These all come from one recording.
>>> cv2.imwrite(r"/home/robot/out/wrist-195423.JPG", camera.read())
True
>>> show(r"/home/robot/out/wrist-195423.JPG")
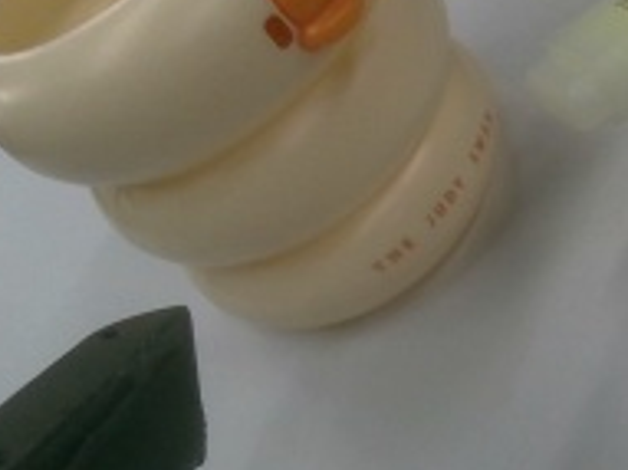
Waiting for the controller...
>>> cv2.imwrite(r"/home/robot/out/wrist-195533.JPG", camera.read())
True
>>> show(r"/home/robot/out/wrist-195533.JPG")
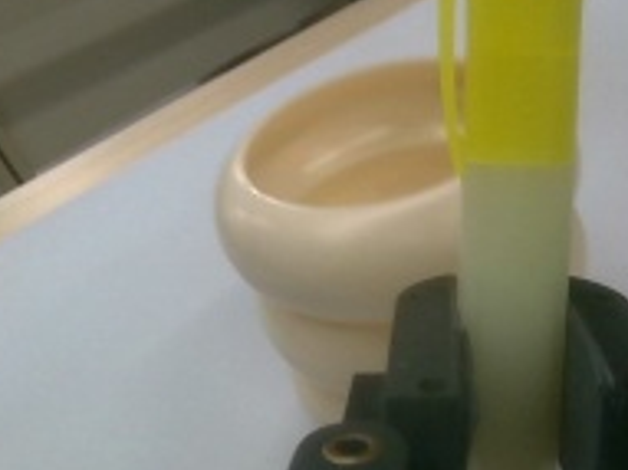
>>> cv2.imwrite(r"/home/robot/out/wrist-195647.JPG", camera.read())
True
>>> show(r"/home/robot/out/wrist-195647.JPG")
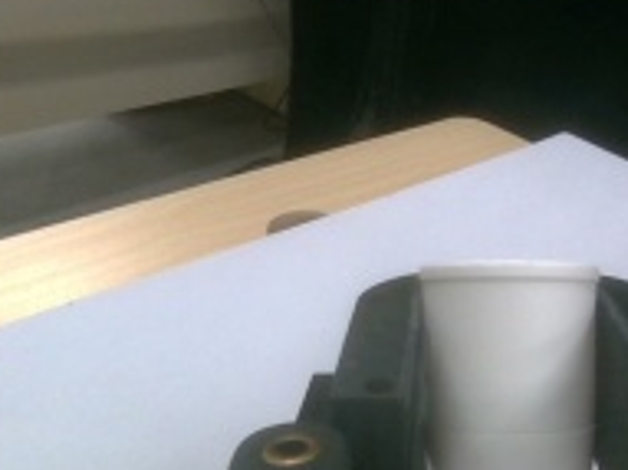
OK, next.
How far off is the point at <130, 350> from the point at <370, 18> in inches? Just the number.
45.8

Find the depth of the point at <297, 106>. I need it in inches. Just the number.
64.2

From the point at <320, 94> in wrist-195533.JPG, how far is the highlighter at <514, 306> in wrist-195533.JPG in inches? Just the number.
6.0

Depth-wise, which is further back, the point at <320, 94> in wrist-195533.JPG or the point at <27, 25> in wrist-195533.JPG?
point at <27, 25> in wrist-195533.JPG

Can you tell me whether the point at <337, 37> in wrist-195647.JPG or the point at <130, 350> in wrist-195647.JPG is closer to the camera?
point at <130, 350> in wrist-195647.JPG

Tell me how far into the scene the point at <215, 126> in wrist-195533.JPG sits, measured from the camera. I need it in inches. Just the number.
18.3

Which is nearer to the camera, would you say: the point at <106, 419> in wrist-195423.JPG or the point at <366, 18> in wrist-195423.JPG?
point at <106, 419> in wrist-195423.JPG

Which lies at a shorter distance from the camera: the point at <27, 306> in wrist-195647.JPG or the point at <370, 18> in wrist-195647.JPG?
point at <27, 306> in wrist-195647.JPG

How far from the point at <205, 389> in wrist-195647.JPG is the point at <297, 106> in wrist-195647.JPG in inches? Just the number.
54.2

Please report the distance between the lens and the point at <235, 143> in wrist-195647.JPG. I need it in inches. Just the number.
82.2

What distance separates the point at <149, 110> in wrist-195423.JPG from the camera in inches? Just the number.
5.5

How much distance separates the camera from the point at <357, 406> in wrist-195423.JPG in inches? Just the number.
7.1

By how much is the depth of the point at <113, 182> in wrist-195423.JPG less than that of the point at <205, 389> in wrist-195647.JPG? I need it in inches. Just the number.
5.5

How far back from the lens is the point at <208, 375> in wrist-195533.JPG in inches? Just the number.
11.2

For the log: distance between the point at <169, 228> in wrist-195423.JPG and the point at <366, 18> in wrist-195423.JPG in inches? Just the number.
2.5

